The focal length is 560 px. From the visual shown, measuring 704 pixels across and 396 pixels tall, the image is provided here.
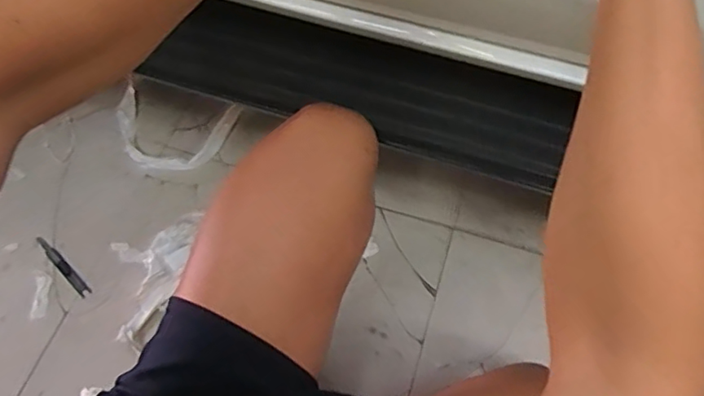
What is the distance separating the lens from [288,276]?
1.883 ft

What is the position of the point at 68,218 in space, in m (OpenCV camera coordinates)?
(-0.549, 0.040, 1.093)

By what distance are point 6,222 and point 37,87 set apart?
0.949 metres

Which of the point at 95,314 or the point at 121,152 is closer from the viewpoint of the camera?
the point at 95,314

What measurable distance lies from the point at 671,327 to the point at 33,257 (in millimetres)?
1085

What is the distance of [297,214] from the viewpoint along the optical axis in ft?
1.862

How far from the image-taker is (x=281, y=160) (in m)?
0.573

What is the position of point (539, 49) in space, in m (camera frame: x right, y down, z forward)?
(0.203, -0.161, 0.610)

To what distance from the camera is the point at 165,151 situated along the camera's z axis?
113.6 cm

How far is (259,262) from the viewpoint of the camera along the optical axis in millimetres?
565

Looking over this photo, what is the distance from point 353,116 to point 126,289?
0.601 m

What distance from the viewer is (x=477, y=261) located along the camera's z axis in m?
1.054

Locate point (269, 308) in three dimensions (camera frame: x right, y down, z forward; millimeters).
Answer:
(-84, 112, 572)

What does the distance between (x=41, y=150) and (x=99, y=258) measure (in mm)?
279

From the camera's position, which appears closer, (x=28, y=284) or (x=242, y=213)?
(x=242, y=213)

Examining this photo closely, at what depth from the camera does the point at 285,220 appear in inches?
22.25

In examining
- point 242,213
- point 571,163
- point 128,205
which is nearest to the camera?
point 571,163

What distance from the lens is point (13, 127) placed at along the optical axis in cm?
28.2

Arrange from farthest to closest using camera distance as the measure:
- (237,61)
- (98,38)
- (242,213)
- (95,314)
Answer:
(95,314)
(237,61)
(242,213)
(98,38)

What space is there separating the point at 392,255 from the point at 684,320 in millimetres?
762

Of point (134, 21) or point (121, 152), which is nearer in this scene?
point (134, 21)

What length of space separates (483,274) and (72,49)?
0.875 metres

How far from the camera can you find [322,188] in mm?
575
